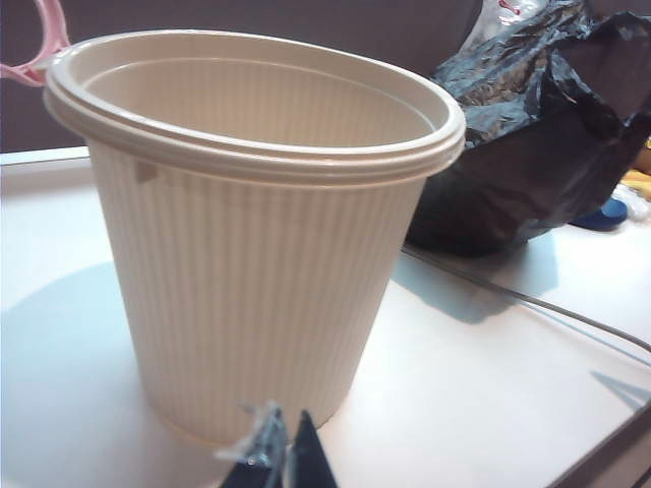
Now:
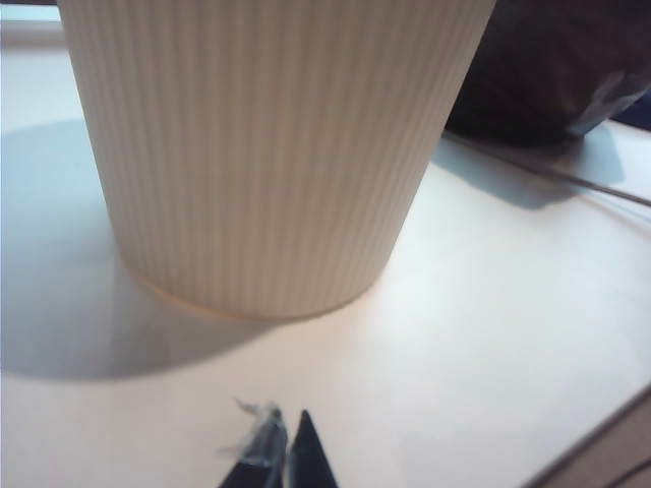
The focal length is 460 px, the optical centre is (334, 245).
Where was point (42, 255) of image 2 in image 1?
[88, 400]
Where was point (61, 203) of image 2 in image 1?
[99, 349]
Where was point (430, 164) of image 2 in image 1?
[390, 280]
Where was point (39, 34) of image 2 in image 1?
[67, 170]
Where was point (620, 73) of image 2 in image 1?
[535, 219]
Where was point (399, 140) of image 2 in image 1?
[341, 335]
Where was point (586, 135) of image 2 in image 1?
[529, 240]
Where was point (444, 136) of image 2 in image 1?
[402, 254]
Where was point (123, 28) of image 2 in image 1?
[161, 294]
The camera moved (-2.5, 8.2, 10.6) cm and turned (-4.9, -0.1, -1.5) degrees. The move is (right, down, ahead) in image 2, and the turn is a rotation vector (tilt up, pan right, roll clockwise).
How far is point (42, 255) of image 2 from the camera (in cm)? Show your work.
In image 1: (88, 400)
Lens distortion: small
With the camera's turn undone = (88, 400) rotated by (4.9, 0.1, 1.5) degrees = (92, 351)
Shift in y = 351 - 255 = 96 px
Pixels from centre = 351 - 245 = 106 px
Depth = (focal length × move down - pixels from centre × move ahead) / shift = (460 × 8.2 - 106 × 10.6) / 96 = (3772 - 1123.6) / 96 = 2648.4 / 96 = 27.6 cm
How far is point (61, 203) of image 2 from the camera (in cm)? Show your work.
In image 1: (99, 349)
Lens distortion: small
With the camera's turn undone = (99, 349) rotated by (4.9, 0.1, 1.5) degrees = (101, 302)
Shift in y = 302 - 203 = 99 px
Pixels from centre = 302 - 245 = 57 px
Depth = (focal length × move down - pixels from centre × move ahead) / shift = (460 × 8.2 - 57 × 10.6) / 99 = (3772 - 604.2) / 99 = 3167.8 / 99 = 32.0 cm
